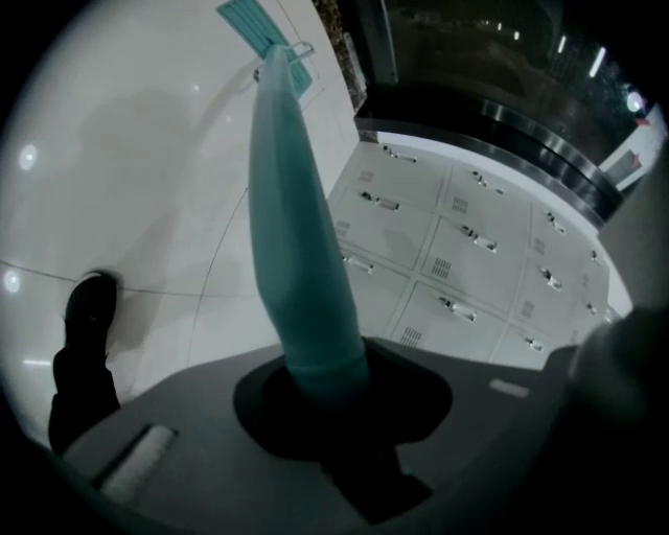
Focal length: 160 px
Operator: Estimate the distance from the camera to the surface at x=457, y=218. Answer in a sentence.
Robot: It's 50.0 centimetres away.
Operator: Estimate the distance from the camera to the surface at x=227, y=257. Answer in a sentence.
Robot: It's 38.9 centimetres away.
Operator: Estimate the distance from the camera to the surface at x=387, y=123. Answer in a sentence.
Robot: It's 51.7 centimetres away.
